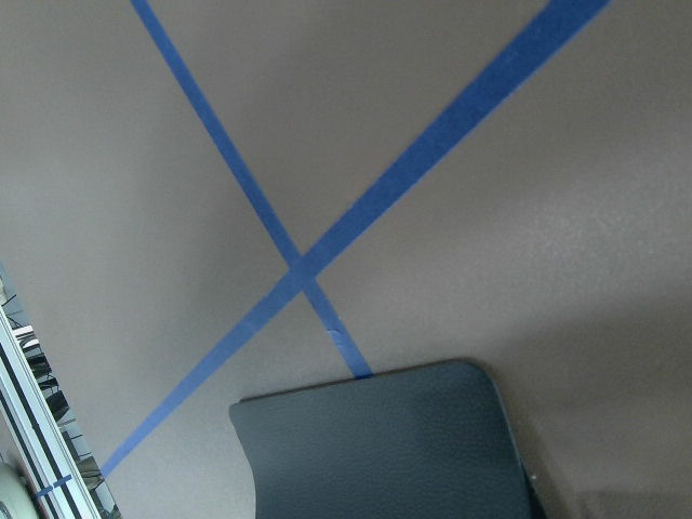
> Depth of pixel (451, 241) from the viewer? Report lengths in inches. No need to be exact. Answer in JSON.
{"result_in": 6}
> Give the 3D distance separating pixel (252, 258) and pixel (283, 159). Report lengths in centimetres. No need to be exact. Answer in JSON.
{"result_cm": 5}
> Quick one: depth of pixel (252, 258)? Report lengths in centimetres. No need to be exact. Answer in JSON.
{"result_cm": 23}
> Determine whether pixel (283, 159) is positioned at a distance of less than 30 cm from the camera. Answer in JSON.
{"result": true}
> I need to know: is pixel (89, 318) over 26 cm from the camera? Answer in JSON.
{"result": true}
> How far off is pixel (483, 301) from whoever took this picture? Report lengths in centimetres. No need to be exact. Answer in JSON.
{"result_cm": 15}
